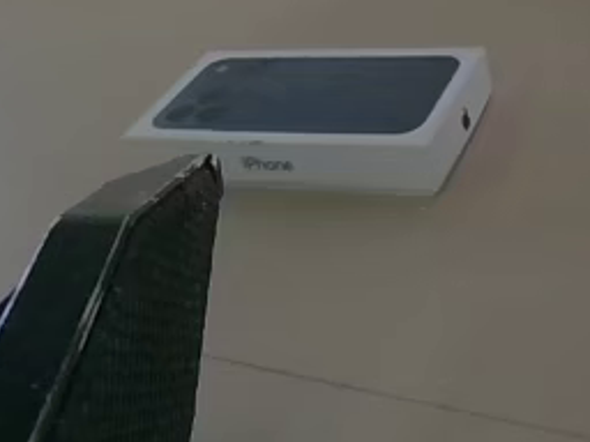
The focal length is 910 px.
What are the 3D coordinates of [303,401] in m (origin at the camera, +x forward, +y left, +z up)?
(0.359, -0.004, -0.068)

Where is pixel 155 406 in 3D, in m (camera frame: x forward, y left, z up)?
(0.081, 0.012, -0.016)

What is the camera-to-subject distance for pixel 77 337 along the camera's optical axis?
0.221ft

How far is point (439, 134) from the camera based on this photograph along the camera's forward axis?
1.367 feet

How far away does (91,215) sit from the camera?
0.265ft

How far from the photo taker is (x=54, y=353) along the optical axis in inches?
2.62

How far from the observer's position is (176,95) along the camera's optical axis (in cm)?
51.8

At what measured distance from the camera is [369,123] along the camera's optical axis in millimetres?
436

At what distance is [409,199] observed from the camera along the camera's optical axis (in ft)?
1.411

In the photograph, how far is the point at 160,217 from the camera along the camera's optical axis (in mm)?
84

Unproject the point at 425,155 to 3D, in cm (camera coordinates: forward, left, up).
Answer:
(41.1, -6.0, 3.0)

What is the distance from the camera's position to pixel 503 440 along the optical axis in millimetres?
316
